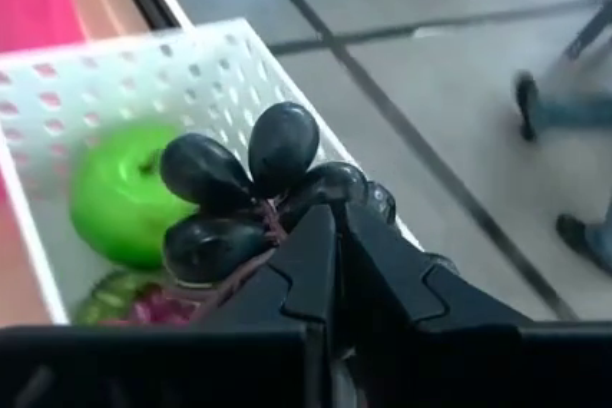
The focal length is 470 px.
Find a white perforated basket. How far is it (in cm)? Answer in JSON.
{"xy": [103, 78], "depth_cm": 24.2}
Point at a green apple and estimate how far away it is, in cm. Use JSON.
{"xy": [125, 206], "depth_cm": 24.0}
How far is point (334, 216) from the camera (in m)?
0.10
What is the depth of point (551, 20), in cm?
279.4
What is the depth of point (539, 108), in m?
1.94
